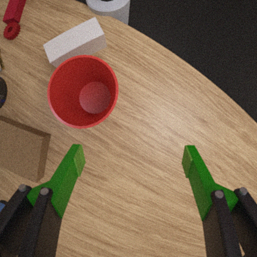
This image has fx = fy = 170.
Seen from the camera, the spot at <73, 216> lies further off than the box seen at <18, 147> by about 0.056 m.
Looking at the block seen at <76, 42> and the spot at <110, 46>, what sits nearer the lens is the block seen at <76, 42>.
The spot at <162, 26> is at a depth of 1.033 m.
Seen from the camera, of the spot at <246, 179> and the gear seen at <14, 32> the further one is the spot at <246, 179>.
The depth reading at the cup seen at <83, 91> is 0.289 m.
